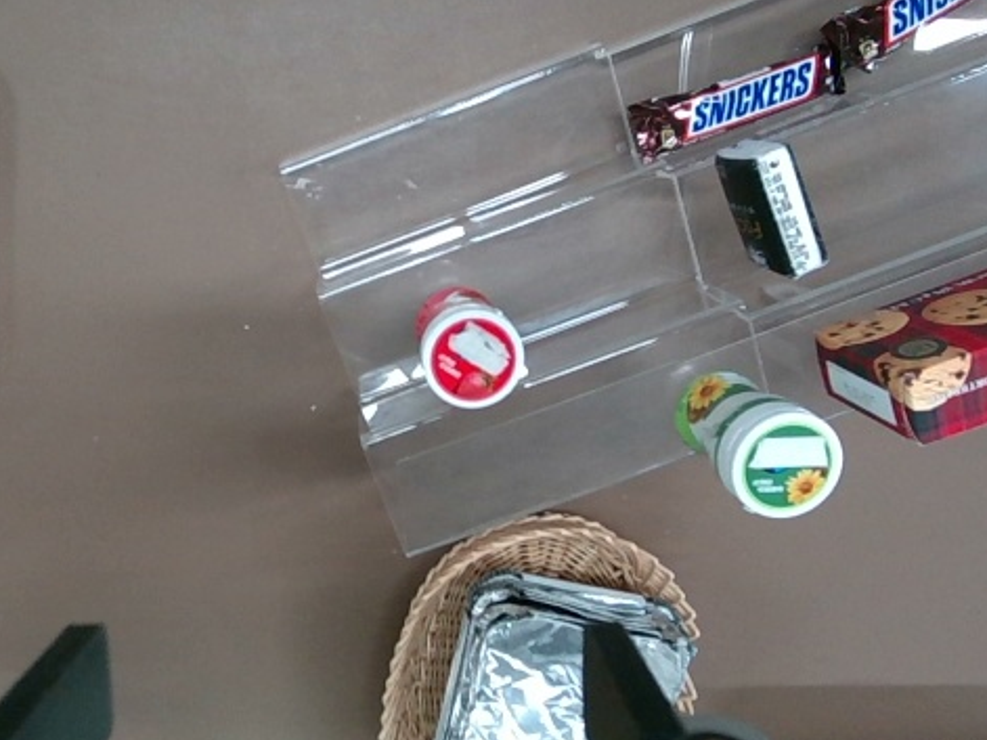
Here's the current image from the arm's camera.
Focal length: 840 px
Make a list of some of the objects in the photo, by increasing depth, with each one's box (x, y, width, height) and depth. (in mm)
1. white jar red lid: [417, 287, 109, 122], 409 mm
2. small black box: [717, 140, 111, 137], 436 mm
3. chocolate bar: [629, 48, 205, 116], 488 mm

